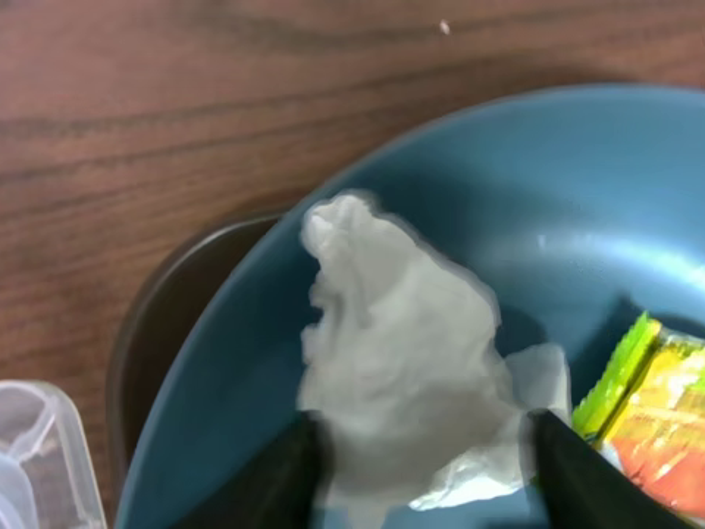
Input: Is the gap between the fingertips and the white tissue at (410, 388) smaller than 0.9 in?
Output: Yes.
